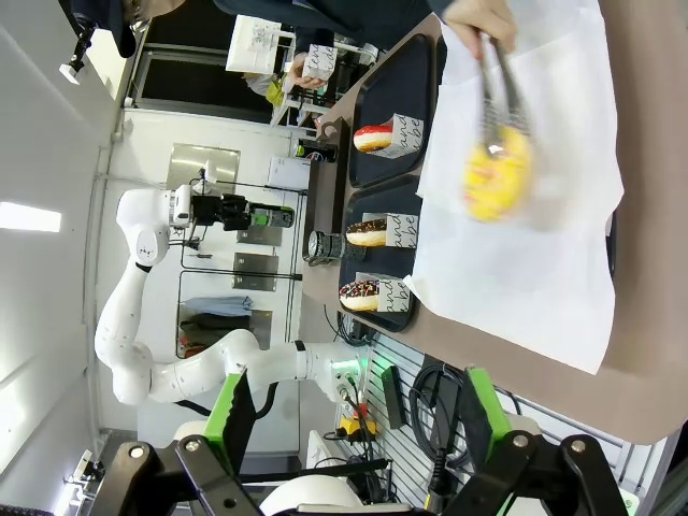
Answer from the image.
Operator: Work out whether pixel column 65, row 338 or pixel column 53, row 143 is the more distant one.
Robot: pixel column 65, row 338
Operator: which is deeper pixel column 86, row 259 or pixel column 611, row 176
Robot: pixel column 86, row 259
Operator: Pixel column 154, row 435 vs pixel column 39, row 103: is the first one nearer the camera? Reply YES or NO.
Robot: NO
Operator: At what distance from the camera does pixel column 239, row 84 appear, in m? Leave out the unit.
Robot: 4.28
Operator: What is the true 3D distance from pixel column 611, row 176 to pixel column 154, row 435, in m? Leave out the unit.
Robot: 4.78
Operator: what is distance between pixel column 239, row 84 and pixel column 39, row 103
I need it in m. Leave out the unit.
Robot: 2.55
